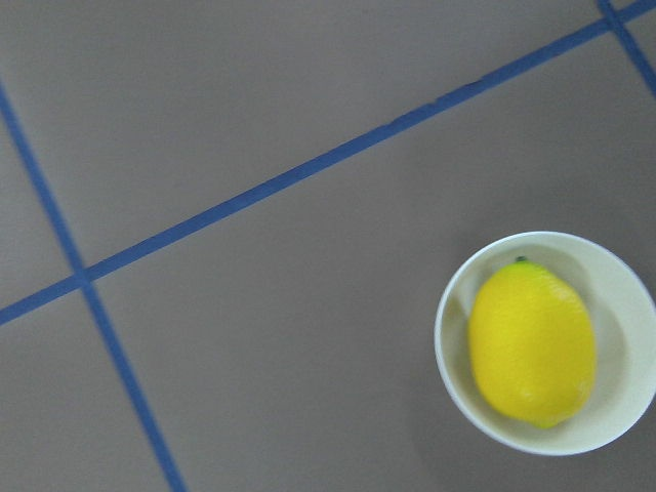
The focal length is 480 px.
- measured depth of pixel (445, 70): 345 mm
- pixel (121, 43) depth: 372 mm
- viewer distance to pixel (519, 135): 336 mm
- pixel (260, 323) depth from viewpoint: 348 mm
